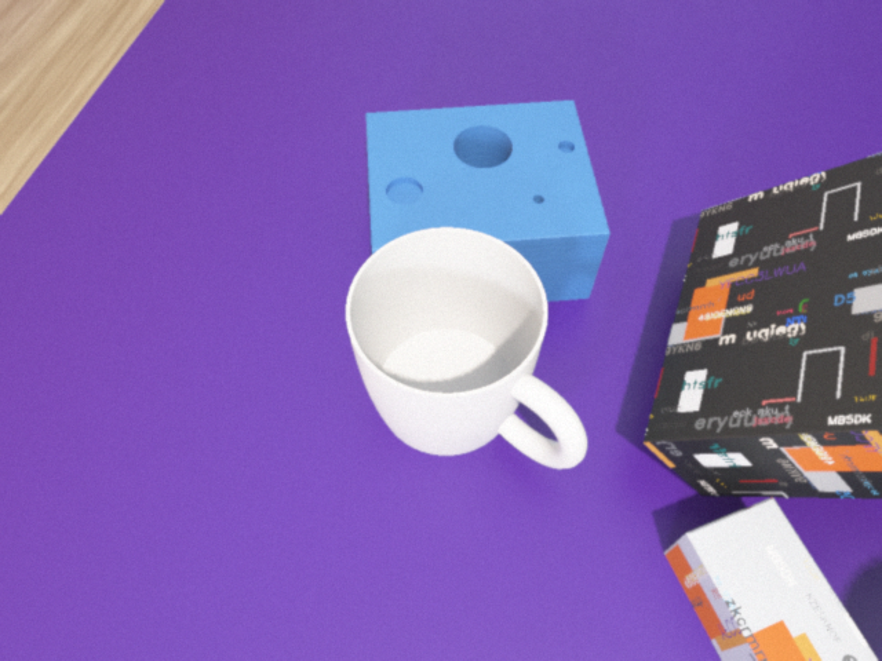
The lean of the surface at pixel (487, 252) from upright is 1°.
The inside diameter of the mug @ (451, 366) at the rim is 6.9 centimeters.
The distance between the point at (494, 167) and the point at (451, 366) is 9.1 centimeters.
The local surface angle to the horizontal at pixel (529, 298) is 89°.
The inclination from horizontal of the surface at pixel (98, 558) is 0°.
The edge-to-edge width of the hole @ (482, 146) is 2.7 centimeters.
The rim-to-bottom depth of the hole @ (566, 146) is 0.4 centimeters.
